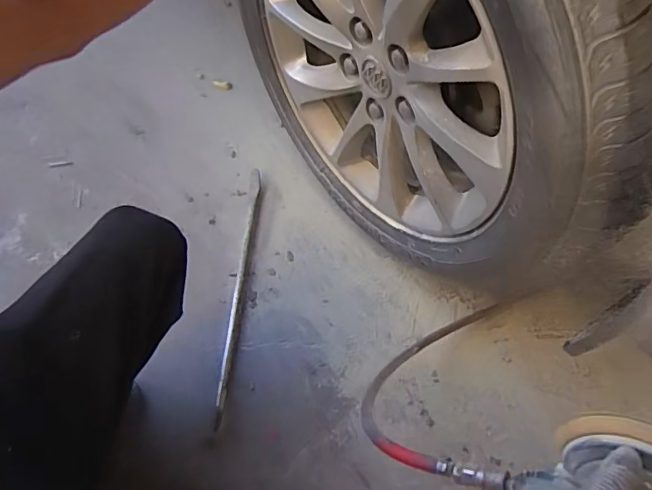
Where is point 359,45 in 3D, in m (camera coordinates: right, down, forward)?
(0.043, -0.258, 0.676)

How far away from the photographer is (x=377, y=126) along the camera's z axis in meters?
0.75

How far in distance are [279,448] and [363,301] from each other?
27.1cm

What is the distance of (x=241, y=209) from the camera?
37.75 inches

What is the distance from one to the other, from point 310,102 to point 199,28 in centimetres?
44.0

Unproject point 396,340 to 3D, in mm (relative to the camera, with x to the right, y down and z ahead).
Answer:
(117, 158, 864)

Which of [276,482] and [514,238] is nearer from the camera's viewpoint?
[514,238]

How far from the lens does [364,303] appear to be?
88.9 centimetres

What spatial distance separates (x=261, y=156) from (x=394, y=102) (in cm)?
38.3

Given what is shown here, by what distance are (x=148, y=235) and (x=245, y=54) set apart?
67.3 cm

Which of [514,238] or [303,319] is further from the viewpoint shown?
[303,319]

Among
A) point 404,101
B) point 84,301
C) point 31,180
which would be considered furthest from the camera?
point 31,180

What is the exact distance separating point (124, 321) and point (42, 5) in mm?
330

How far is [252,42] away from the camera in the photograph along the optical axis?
838mm

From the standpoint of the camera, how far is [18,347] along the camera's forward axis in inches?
21.44

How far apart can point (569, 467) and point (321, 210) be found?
0.61 meters

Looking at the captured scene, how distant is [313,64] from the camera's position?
803mm

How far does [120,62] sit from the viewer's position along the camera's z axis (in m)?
1.06

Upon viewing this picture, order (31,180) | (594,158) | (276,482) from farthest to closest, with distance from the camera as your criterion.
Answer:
1. (31,180)
2. (276,482)
3. (594,158)

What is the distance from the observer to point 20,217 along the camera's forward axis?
941 mm

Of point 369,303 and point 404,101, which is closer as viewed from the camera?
point 404,101

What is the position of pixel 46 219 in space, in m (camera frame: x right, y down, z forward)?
(-0.505, -0.045, 0.942)

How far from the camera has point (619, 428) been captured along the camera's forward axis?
1.411 feet
